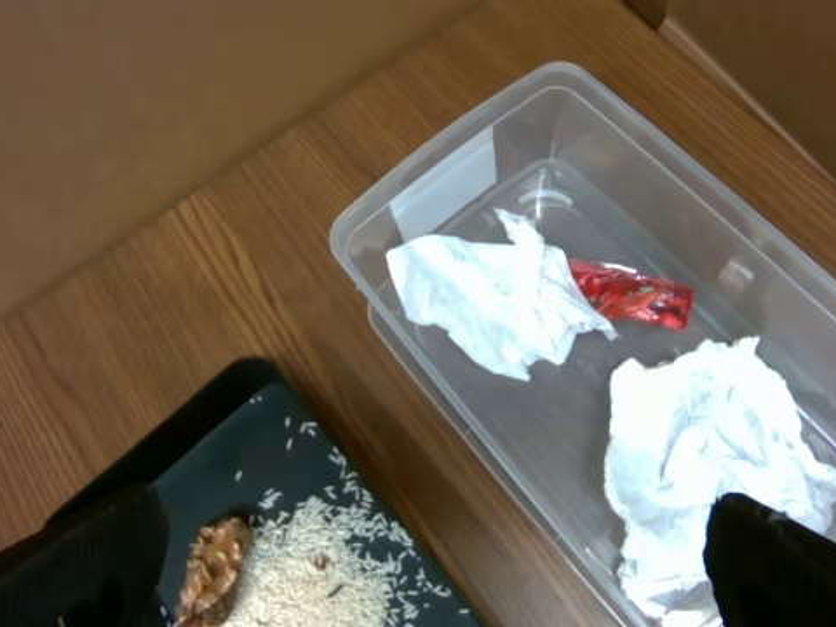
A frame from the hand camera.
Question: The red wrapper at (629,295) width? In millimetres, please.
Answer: 32 millimetres.

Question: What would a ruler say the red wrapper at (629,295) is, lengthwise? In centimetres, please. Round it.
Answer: 7 centimetres.

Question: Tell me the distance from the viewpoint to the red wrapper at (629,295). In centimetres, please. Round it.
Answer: 37 centimetres.

